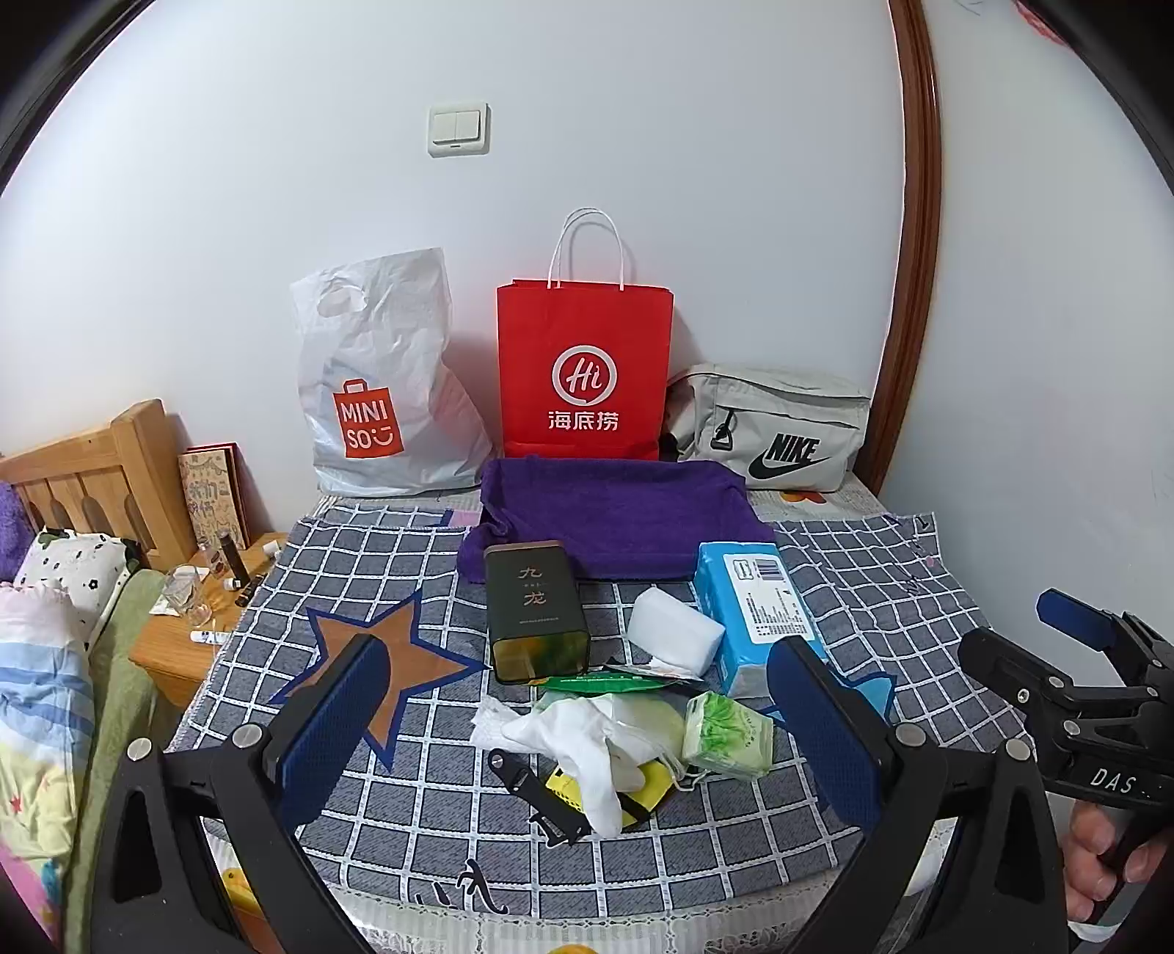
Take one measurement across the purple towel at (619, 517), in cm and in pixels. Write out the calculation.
True size: about 34.1 cm
Endpoints: (482, 519), (755, 516)
Apparent size = sqrt((755 - 482)^2 + (519 - 516)^2) = 273 px
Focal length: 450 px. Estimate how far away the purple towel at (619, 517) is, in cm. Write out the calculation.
Distance from the camera = focal length * true size / apparent size = 450 * 34.1 / 273 = 56.2 cm
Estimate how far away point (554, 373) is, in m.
0.579
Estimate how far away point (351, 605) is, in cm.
42.3
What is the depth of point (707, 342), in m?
0.686
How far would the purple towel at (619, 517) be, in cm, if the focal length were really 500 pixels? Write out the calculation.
Distance from the camera = focal length * true size / apparent size = 500 * 34.1 / 273 = 62.5 cm
